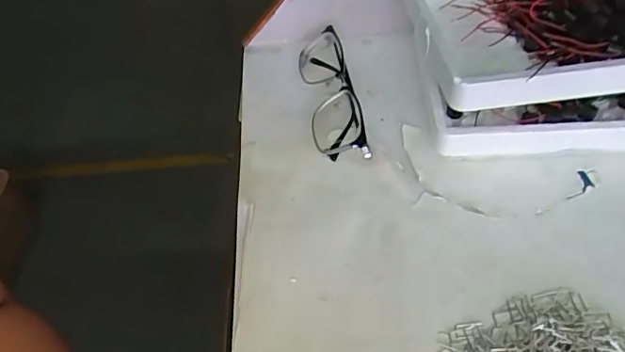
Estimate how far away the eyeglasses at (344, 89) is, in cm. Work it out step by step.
Opposite edges: (325, 27), (351, 148)
Physical size ≈ 10.1 cm
Apparent size = √((351 − 325)² + (148 − 27)²) = 124 px
Focal length ≈ 540 px
Depth = focal length × physical size ÷ apparent size = 540 × 10.1 ÷ 124 = 44.0 cm
